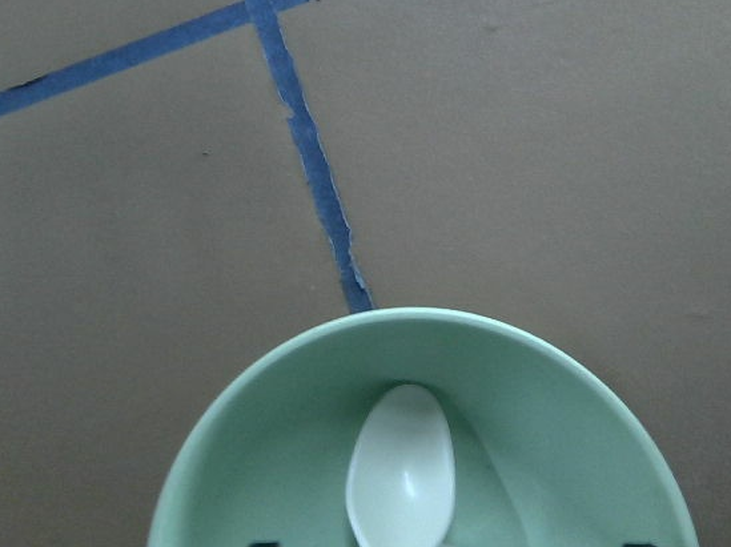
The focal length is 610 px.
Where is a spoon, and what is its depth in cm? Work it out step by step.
Position in the image: (401, 482)
Edges: (349, 466), (453, 466)
Size in pixels = 453 − 349 = 104 px
Physical size ≈ 3.3 cm
Depth = focal length × physical size ÷ size in pixels = 610 × 3.3 ÷ 104 = 19.4 cm
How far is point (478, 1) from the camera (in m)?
0.23
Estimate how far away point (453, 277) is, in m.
0.22
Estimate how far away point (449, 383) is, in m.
0.19
